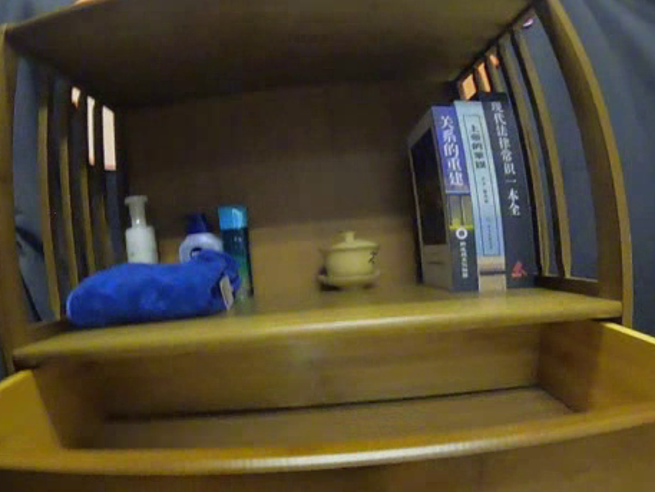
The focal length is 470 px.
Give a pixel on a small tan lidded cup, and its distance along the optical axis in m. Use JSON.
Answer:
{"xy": [348, 258], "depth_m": 0.647}

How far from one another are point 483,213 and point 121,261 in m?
0.51

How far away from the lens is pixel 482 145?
54.9cm

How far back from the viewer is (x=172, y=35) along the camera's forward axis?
0.52m

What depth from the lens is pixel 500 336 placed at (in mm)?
493

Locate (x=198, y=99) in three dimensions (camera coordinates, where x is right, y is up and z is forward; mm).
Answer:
(-208, 300, 758)

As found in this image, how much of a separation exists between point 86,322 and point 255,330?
229 mm

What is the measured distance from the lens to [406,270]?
758mm

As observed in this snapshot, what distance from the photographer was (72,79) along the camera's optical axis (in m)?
0.56

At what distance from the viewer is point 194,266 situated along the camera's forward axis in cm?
54.4

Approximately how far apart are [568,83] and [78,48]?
55.1 cm

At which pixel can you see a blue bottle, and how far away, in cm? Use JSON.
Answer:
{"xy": [235, 244], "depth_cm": 68.1}

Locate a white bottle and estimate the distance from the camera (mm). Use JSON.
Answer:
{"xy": [139, 231], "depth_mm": 680}

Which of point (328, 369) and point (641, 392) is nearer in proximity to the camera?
point (641, 392)

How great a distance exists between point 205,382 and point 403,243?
41.8 cm

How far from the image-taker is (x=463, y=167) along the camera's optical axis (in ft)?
1.79

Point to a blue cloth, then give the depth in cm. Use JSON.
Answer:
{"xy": [151, 291], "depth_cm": 46.8}

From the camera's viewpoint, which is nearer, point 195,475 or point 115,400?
point 195,475

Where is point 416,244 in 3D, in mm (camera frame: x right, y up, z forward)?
(144, 7, 760)

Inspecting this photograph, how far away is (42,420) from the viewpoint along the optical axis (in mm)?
342

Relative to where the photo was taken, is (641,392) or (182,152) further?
(182,152)

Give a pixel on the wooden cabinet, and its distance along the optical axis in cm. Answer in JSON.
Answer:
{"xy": [301, 187], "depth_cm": 75.8}
